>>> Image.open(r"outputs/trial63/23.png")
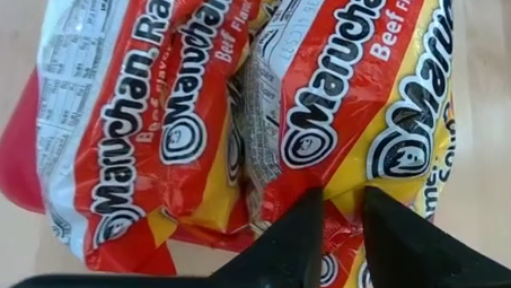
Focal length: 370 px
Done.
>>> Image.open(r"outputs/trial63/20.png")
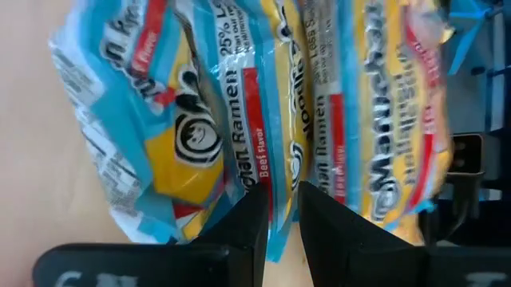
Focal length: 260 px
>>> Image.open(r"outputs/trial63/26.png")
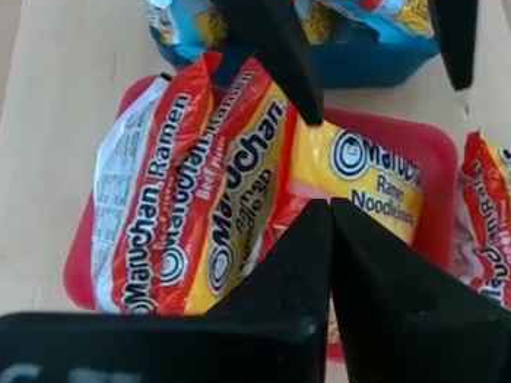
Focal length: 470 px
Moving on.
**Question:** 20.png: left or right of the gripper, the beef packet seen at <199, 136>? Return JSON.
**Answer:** {"estimate": "left"}

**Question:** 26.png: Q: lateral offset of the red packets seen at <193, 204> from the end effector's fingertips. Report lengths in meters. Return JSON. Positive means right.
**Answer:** {"right_m": -0.047}

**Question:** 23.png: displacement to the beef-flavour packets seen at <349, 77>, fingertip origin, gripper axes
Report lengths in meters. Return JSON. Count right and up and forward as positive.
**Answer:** {"right_m": 0.001, "up_m": 0.037, "forward_m": -0.001}

